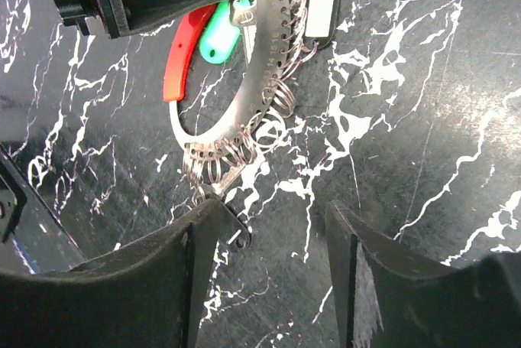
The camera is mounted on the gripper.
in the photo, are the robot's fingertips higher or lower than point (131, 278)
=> higher
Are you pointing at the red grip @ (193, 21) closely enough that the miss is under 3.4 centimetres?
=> no
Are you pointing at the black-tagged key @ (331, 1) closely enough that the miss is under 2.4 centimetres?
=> no
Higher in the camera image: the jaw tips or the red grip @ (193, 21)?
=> the red grip @ (193, 21)
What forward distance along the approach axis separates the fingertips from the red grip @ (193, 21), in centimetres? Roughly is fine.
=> 14 centimetres
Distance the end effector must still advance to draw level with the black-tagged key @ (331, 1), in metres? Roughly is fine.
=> 0.11 metres
